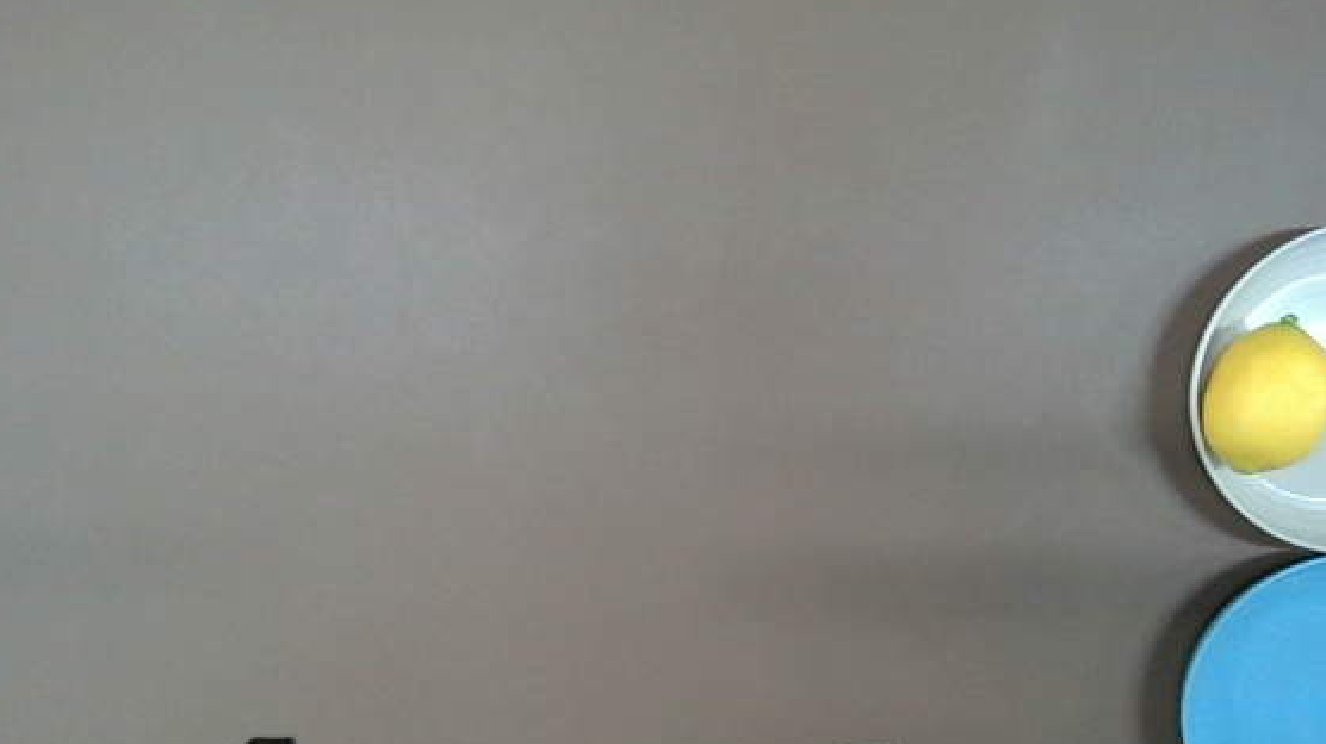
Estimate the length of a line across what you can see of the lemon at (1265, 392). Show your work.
Actual size ~ 7.5 cm
Edges: (1239, 340), (1298, 459)
Apparent size = sqrt((1298 - 1239)**2 + (459 - 340)**2) = 133 px
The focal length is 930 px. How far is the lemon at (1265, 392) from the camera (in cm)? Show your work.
Distance = focal length * actual size / apparent size = 930 * 7.5 / 133 = 52.4 cm
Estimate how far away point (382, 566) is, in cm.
60.4
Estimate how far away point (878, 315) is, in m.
0.573
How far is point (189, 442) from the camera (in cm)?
60.0
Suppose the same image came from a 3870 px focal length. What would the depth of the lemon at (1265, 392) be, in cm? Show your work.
Distance = focal length * actual size / apparent size = 3870 * 7.5 / 133 = 218.2 cm
